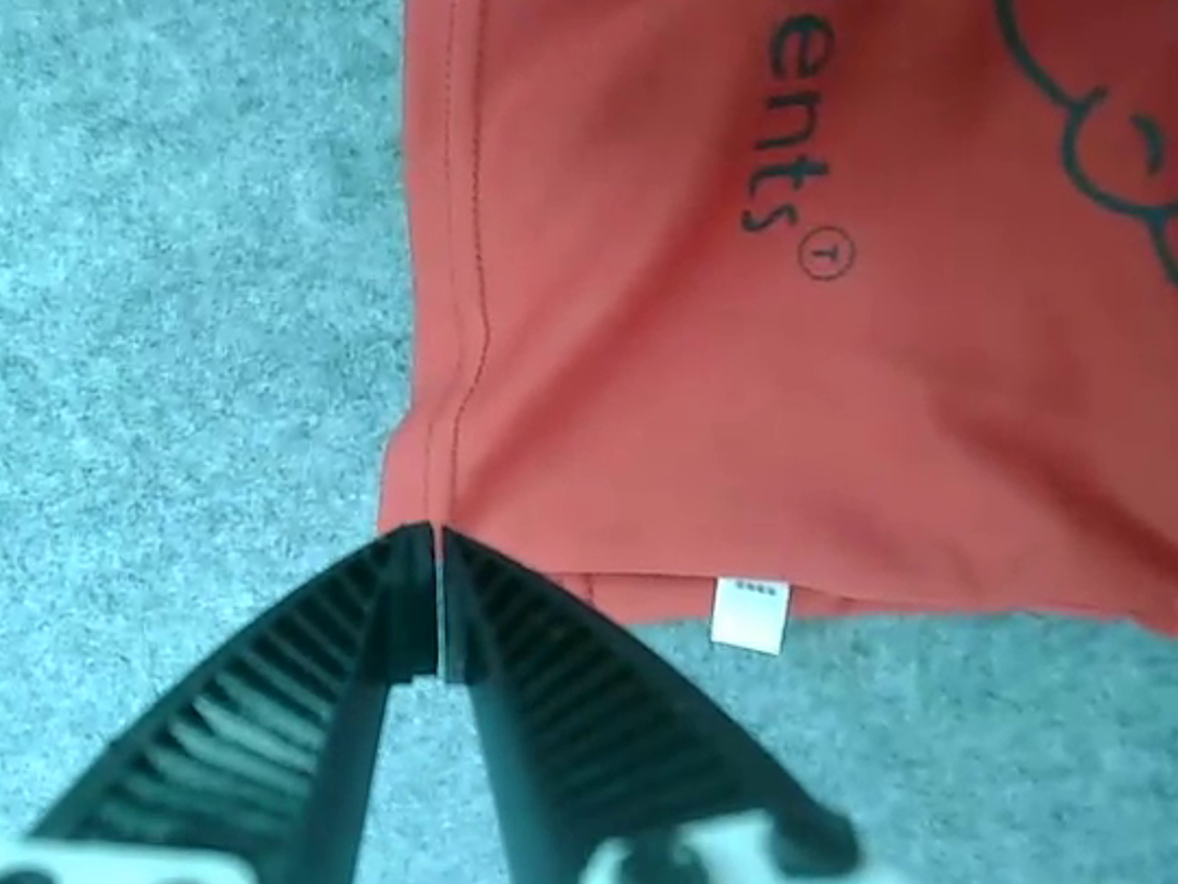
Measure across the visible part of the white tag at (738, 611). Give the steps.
True span ≈ 1.7 cm
Edge pixels: (711, 607), (786, 620)
Span in pixels = √((786 - 711)² + (620 - 607)²) = 76 px
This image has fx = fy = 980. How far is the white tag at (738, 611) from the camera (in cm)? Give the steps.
Depth = focal length × true span / span in pixels = 980 × 1.7 / 76 = 21.9 cm
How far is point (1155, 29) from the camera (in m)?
0.174
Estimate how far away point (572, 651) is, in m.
0.105
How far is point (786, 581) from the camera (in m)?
0.202
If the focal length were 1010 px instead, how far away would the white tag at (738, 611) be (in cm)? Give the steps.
Depth = focal length × true span / span in pixels = 1010 × 1.7 / 76 = 22.6 cm
